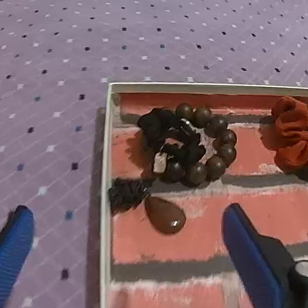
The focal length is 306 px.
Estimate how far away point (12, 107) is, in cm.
34.2
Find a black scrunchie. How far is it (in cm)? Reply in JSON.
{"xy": [175, 141], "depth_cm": 27.6}
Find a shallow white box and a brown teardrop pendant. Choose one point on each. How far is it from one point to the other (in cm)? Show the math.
Shallow white box: at (106, 196), depth ≈ 22.6 cm
Brown teardrop pendant: at (165, 215), depth ≈ 23.6 cm
Gap in the image plane ≈ 5.0 cm
Depth gap = 23.6 - 22.6 = 1.0 cm
Distance = √(gap in the image plane² + depth gap²) = √(5.0² + 1.0²) = 5.1 cm
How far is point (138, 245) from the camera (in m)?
0.226
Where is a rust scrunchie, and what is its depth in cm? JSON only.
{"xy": [306, 141], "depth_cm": 26.6}
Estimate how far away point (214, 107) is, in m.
0.332
